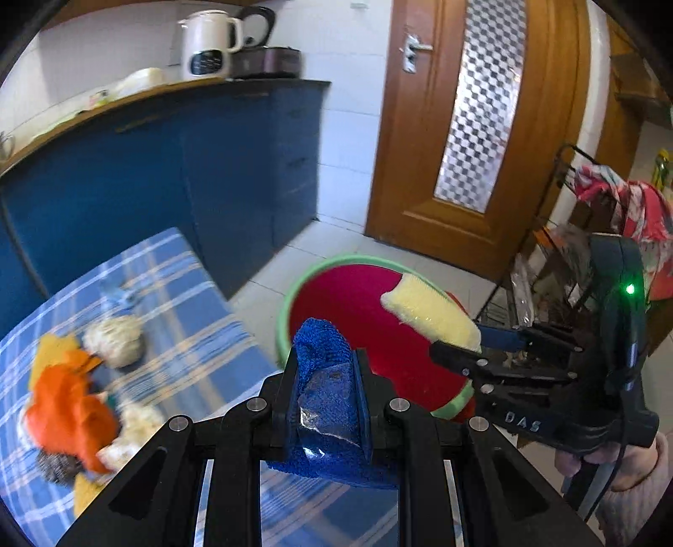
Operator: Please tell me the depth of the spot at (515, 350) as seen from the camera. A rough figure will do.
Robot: Looks like 160 millimetres.
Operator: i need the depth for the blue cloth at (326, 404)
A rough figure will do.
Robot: It's about 91 millimetres away.
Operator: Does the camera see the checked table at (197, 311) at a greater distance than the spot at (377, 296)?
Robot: No
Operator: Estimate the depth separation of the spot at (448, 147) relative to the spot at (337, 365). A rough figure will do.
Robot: Roughly 780 millimetres farther from the camera.
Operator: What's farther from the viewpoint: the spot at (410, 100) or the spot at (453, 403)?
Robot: I think the spot at (410, 100).
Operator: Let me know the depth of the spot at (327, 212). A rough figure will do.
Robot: The spot at (327, 212) sits about 1406 millimetres away.
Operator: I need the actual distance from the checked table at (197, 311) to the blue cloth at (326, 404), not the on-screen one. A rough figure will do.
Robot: Close to 224 millimetres.
